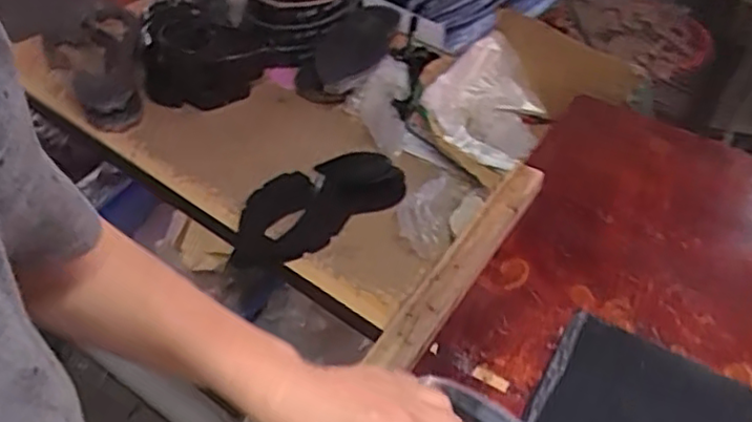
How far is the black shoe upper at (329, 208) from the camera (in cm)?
97.4
